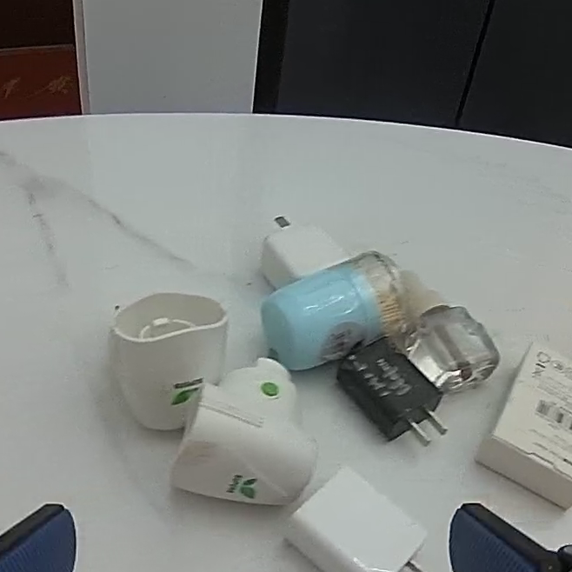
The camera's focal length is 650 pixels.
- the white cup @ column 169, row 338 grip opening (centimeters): 5.0
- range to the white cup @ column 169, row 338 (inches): 10.7
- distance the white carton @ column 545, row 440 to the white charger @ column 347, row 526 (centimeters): 11.4
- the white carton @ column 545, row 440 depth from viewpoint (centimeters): 30.1
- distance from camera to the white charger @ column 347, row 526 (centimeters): 26.7
